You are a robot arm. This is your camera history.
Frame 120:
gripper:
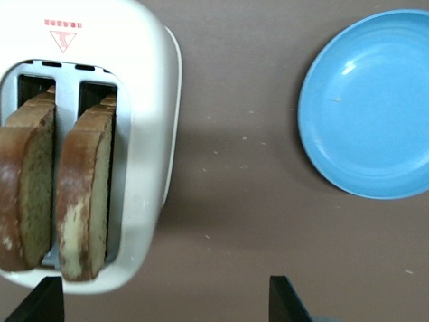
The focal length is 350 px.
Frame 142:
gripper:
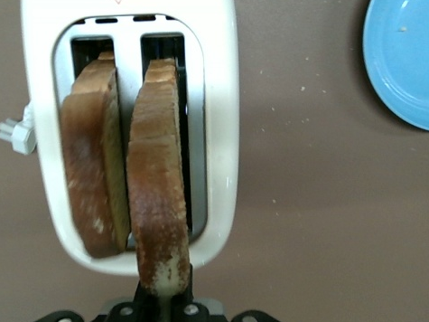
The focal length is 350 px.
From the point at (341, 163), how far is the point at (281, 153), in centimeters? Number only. 6.7
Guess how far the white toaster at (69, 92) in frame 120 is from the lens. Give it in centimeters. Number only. 22.6
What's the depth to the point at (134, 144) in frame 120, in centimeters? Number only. 23.5
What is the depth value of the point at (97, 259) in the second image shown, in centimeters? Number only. 19.0
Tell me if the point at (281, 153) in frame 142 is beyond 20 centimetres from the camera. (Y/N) Y
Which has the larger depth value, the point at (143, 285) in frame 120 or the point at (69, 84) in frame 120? point at (143, 285) in frame 120
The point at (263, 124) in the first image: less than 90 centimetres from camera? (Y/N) Y
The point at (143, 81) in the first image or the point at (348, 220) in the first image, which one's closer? point at (143, 81) in the first image
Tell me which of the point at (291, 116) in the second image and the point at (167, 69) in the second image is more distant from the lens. point at (291, 116) in the second image
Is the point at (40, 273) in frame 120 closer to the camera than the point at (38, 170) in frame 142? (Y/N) Y
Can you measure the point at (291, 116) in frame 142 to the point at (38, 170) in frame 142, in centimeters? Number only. 28.5
